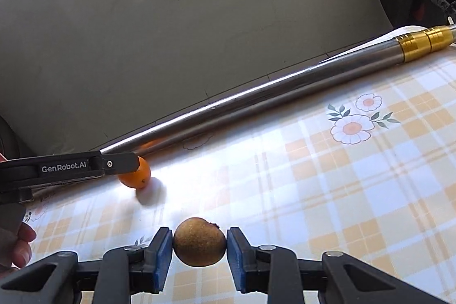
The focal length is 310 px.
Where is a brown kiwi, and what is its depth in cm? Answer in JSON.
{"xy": [199, 242], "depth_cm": 12.6}
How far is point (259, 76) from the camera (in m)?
1.352
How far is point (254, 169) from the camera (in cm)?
26.8
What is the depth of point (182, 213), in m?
0.273
